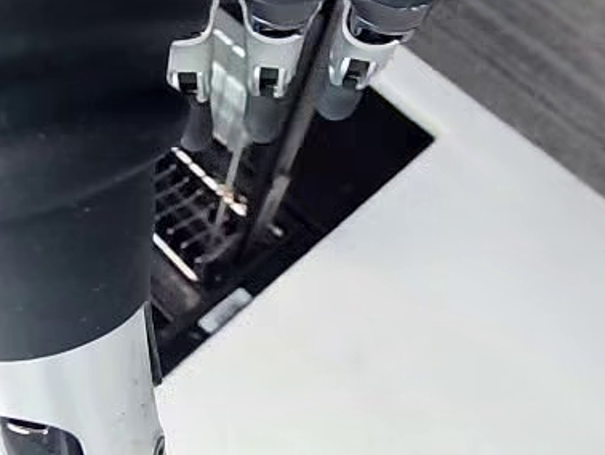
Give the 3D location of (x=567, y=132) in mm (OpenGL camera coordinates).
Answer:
(383, 139, -801)

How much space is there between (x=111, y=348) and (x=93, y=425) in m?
0.013

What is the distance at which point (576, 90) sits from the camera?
0.765 m

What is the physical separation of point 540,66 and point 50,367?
2.752 ft

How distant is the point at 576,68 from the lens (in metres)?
0.748

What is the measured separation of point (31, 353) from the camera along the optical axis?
60 mm

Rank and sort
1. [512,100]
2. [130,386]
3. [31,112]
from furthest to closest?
[512,100], [130,386], [31,112]

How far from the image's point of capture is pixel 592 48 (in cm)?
72.5

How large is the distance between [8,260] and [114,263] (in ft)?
0.046

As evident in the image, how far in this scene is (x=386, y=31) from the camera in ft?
0.474

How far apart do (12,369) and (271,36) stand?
0.123m

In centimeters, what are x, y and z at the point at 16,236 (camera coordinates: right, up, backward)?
(-3.4, -0.1, -5.3)

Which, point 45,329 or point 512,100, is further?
point 512,100

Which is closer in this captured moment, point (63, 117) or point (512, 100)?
point (63, 117)

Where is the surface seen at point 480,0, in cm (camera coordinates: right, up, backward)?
(25.2, 32.8, -77.0)

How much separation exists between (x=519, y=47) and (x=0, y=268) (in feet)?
2.758

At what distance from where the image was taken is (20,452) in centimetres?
6.5

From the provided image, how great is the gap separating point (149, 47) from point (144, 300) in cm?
3.7

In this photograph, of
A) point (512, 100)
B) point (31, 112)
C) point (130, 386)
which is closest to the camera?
point (31, 112)

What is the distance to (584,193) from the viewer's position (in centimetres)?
80.5

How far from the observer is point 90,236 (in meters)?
0.058

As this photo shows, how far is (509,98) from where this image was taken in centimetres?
82.2
